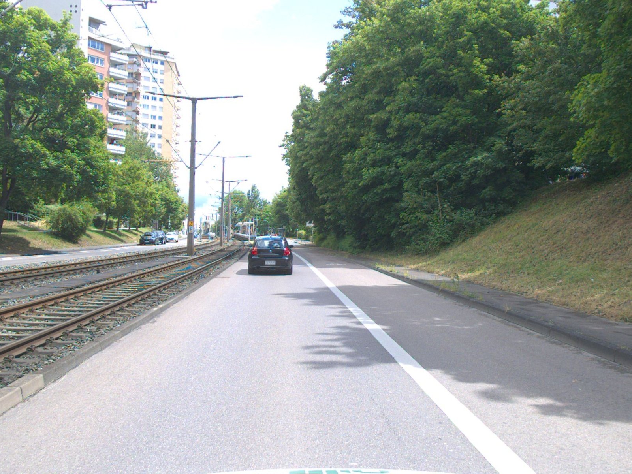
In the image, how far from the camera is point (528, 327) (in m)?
11.0

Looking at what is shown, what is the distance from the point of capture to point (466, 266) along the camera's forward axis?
76.9 ft

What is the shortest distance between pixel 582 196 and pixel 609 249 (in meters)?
9.62

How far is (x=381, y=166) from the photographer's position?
126ft

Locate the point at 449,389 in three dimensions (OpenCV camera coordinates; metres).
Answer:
(1.37, 1.49, 6.60)

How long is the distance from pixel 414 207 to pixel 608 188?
10.4 meters

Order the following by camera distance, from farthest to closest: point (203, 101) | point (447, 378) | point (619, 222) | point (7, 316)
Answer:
point (203, 101) > point (619, 222) > point (7, 316) > point (447, 378)

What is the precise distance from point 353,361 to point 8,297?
9.16 meters

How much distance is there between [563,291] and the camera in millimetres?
14429

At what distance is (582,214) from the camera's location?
73.8 ft

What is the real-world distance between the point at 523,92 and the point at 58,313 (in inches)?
943

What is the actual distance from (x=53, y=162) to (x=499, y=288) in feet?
95.1

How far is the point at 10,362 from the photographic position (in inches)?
287

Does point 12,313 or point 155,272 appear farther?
point 155,272

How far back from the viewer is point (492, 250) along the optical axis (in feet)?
78.4

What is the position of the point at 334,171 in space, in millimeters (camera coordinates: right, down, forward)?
(1309, -4456, 45615)

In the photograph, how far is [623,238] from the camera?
665 inches

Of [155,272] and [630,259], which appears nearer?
[630,259]

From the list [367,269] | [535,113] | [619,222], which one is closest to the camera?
[619,222]

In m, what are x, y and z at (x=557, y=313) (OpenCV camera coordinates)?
(4.47, 1.35, 11.91)

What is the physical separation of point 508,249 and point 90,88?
29.2 m

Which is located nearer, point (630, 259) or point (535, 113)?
point (630, 259)

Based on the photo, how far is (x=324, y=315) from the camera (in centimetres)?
1245
